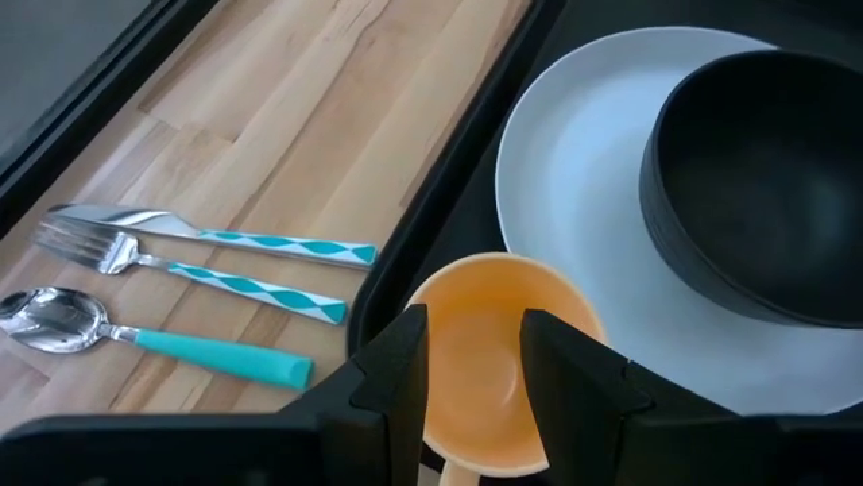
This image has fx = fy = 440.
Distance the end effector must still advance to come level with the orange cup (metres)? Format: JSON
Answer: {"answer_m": 0.084}
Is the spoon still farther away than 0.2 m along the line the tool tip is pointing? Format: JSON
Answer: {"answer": false}
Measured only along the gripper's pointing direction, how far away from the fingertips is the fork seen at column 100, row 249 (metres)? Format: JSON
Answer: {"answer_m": 0.171}
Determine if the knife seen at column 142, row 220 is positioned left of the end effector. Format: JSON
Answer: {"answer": true}
